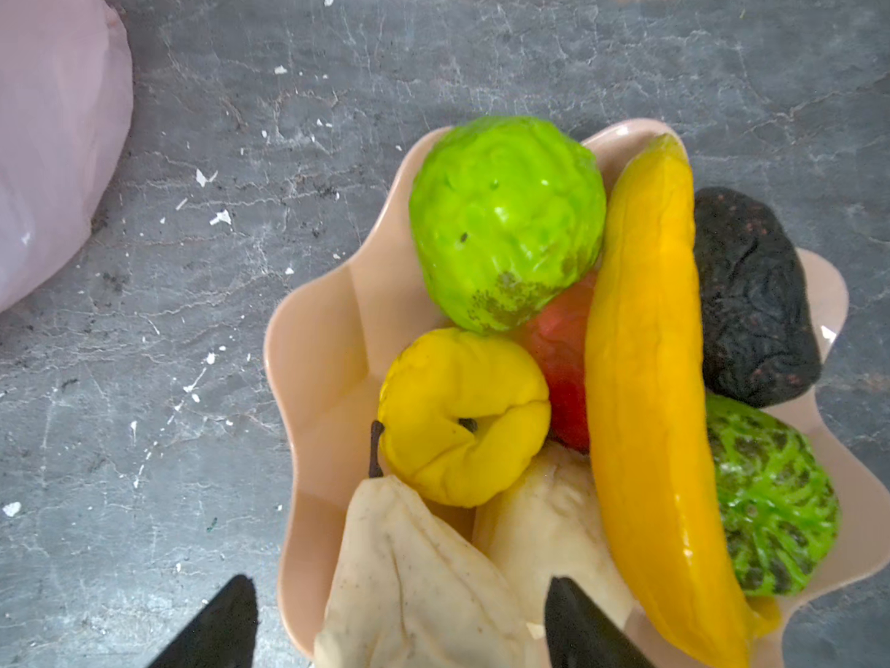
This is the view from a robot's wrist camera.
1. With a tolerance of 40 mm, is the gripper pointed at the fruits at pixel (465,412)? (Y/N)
Y.
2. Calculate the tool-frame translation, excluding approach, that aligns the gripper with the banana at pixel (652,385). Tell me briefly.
74 mm to the right and 25 mm up, roughly.
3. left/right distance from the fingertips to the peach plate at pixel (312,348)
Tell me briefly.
My estimate is 40 mm to the left.
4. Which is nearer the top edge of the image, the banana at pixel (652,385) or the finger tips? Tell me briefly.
The banana at pixel (652,385) is closer to the top edge than the finger tips.
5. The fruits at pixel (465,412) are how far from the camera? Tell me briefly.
Estimated at 146 mm.
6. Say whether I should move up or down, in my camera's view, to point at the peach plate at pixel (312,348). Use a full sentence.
Head up to aim at the peach plate at pixel (312,348).
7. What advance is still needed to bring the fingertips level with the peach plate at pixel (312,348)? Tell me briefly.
85 mm along the approach axis.
